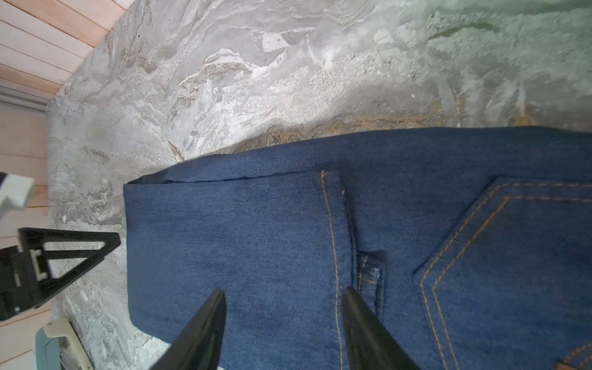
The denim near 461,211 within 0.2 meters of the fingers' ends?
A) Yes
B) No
A)
